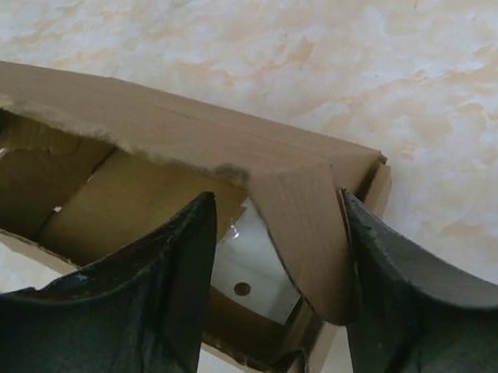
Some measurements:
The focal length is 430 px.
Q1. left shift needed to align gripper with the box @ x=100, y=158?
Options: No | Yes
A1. Yes

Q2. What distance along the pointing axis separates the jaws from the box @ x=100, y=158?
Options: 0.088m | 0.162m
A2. 0.088m

